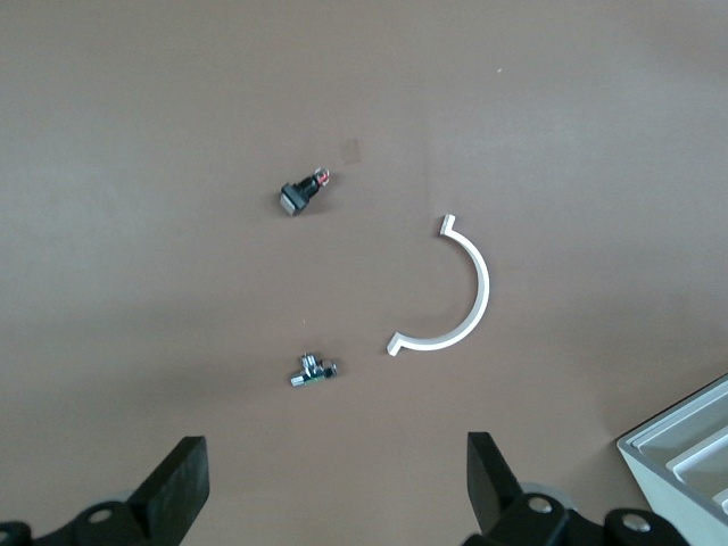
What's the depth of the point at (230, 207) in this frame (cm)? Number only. 54.6
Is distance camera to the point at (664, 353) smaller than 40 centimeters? No
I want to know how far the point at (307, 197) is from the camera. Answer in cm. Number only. 52.1
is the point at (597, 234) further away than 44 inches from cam No
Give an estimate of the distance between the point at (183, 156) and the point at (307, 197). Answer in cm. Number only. 16.3
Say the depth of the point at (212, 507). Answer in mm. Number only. 594
